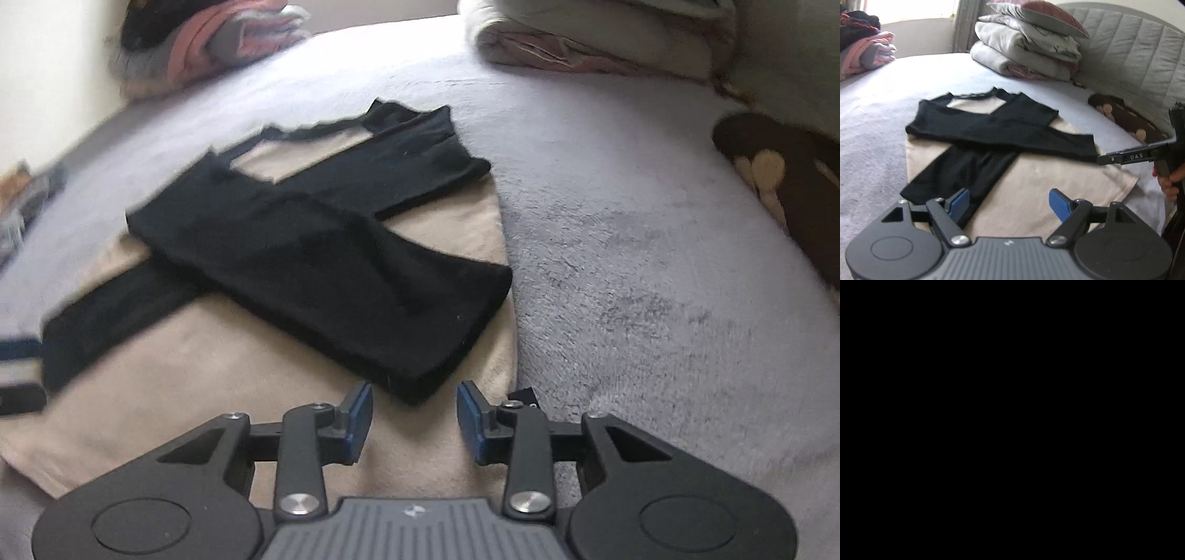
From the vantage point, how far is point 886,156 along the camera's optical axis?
0.220 meters

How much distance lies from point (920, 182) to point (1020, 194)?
0.131 m

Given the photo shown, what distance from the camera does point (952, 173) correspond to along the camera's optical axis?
21.6cm

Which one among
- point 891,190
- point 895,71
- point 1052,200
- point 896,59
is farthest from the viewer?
point 896,59

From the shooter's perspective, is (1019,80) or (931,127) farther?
(1019,80)

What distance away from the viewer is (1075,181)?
0.251m

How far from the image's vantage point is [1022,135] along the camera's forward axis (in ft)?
1.067

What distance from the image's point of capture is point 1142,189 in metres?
0.259

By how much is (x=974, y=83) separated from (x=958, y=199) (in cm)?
56.3

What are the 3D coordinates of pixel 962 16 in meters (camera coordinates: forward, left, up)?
(1.739, 0.664, 1.706)

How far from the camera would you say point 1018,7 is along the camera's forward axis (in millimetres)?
559

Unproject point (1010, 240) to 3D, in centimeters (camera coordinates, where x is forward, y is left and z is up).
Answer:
(5.7, 0.1, -3.9)

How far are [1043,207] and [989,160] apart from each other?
0.108 meters

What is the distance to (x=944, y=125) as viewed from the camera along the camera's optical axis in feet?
1.026

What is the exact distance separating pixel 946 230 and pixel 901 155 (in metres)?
0.228

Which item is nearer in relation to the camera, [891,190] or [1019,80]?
[891,190]

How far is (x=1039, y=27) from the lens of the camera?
0.669 meters

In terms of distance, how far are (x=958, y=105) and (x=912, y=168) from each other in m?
0.238

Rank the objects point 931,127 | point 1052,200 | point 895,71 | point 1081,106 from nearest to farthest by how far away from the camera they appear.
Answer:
point 1052,200 → point 931,127 → point 1081,106 → point 895,71

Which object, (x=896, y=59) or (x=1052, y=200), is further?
(x=896, y=59)

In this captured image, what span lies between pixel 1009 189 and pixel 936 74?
673mm

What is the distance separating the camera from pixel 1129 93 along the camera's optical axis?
0.666 m

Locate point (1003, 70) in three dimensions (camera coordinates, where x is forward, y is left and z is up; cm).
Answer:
(75.8, 4.4, 33.5)
